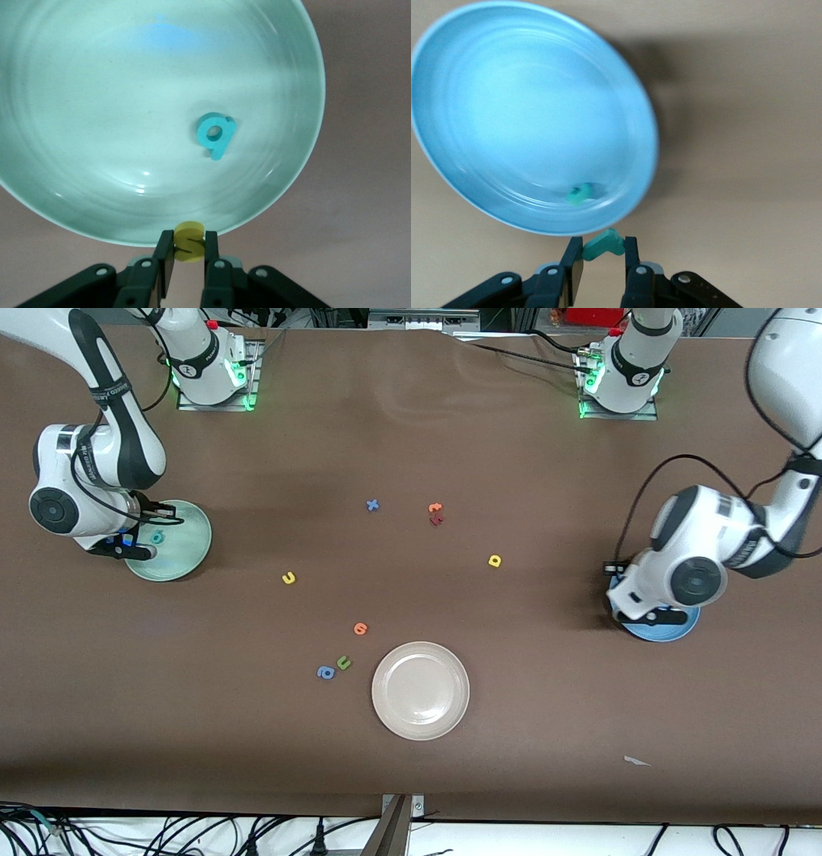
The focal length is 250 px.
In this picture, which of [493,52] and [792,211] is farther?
[792,211]

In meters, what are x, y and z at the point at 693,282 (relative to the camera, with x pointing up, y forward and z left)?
(-0.054, 0.106, -0.032)

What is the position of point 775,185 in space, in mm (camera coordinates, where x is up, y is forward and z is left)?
(-25, 215, -137)

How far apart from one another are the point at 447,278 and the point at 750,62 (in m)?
0.451

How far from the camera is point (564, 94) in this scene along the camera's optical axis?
7.57 inches

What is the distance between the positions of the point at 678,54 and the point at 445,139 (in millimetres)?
205

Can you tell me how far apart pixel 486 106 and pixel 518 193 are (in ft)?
0.291

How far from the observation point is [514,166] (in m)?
0.233

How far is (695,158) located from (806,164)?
8.9 centimetres

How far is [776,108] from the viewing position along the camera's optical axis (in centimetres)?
18.2

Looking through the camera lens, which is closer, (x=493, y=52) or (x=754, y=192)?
(x=493, y=52)

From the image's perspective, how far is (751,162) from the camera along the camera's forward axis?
0.206 metres

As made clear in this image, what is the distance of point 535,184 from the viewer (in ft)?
0.788

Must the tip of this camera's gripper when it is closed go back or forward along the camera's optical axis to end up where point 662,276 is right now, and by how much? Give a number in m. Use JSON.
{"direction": "back", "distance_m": 0.043}

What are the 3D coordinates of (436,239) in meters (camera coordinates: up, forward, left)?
(-0.105, 0.312, 0.231)

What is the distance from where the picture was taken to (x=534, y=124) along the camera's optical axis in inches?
8.23

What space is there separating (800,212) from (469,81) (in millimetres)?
308

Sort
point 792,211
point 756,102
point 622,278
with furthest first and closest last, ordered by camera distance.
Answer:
point 622,278 > point 792,211 > point 756,102

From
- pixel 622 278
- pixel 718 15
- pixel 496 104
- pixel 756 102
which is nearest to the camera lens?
pixel 718 15

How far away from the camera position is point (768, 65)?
169 millimetres

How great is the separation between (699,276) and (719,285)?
0.219 metres

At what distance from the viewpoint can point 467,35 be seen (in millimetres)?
173

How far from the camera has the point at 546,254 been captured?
0.300 metres

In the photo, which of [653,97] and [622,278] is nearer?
[653,97]

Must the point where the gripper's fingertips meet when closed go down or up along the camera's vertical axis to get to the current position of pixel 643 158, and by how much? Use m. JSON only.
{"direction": "up", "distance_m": 0.061}

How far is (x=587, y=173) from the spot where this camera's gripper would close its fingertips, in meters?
0.079

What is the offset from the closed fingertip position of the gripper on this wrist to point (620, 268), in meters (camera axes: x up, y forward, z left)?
(-0.070, 0.129, -0.013)
